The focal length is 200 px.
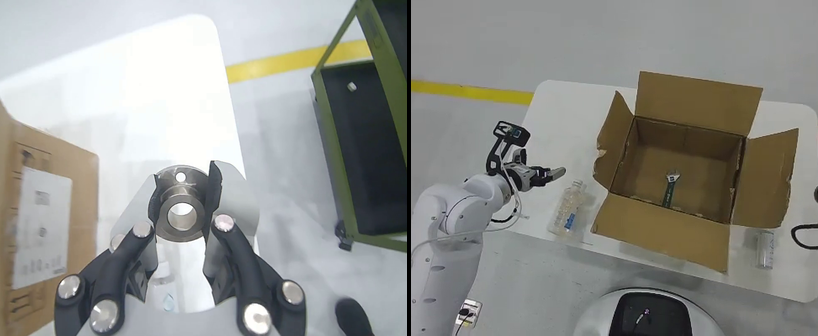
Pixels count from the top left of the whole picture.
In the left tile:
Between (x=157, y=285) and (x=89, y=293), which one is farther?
(x=157, y=285)

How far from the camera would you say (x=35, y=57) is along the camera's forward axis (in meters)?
1.228

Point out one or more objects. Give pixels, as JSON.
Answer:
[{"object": "metal bushing", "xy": [181, 217]}]

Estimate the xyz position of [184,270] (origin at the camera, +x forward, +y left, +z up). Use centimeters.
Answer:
(29.0, 3.1, -15.2)

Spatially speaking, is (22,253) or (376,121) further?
(376,121)

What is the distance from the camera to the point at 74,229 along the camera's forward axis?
0.256 meters

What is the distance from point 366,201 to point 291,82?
1.941 ft

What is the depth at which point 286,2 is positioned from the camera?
1.076 m

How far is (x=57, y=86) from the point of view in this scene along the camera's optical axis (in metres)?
0.372

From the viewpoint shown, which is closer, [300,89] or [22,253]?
[22,253]

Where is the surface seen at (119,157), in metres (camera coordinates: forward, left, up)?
(0.331, 0.146, 0.019)

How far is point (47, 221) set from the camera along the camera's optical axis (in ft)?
0.689

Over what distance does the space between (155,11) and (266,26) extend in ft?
2.201

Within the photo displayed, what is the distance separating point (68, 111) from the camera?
35.9 cm

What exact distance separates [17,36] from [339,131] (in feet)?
6.846

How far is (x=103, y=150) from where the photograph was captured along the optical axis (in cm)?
33.7

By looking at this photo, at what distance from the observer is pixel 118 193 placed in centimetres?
32.1

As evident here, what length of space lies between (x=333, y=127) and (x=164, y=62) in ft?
2.205
